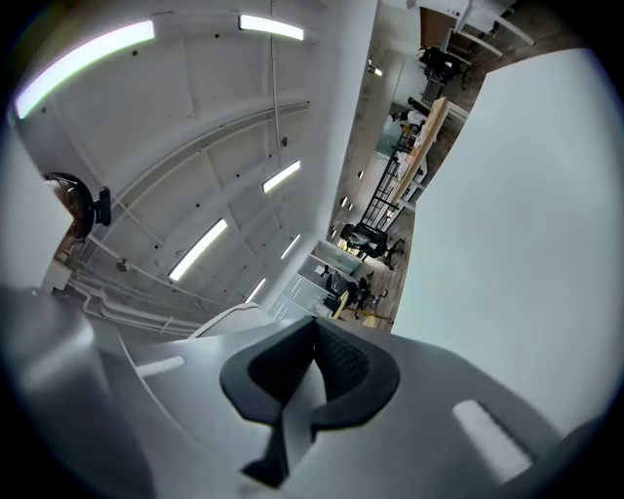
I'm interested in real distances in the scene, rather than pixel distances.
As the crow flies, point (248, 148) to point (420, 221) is 3.20 meters.
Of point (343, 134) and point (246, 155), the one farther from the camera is point (343, 134).
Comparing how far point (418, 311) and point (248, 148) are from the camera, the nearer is point (418, 311).
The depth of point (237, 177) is 2.65 meters.
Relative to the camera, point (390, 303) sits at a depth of 1.80 meters.
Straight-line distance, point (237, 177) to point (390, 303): 3.49 meters.
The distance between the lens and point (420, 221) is 0.43 meters.
